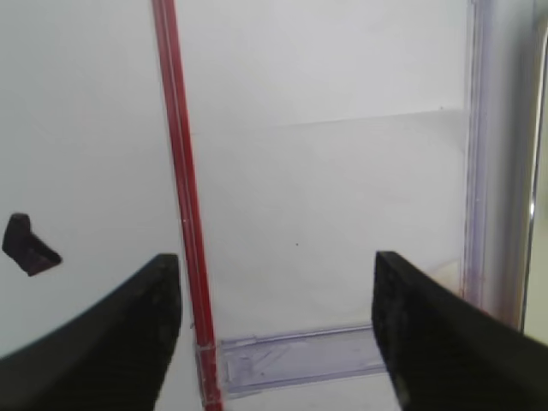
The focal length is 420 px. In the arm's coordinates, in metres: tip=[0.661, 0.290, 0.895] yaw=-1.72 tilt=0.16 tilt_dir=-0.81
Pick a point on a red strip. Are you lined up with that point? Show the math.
Red strip: at (184, 214)
Going straight down, the gripper lands at: (254, 183)
Error right in the picture ≈ -0.040 m
Error up in the picture ≈ -0.017 m
Picture right, in the arm's axes = (cos(yaw), sin(yaw)) = (cos(-1.72), sin(-1.72)) = (-0.149, -0.989)
Picture up, in the arm's axes = (-sin(yaw), cos(yaw)) = (0.989, -0.149)
Move = error right · picture right + error up · picture up = -0.040 · (-0.149, -0.989) + (-0.017) · (0.989, -0.149) = (-0.011, 0.042) m
New position = tip + move = (0.661, 0.290) + (-0.011, 0.042) = (0.650, 0.332) m
Distance to move = √((-0.011)² + 0.042²) = 0.043 m
Lined up (within 0.02 m)? 0.043 ≥ 0.02, so no
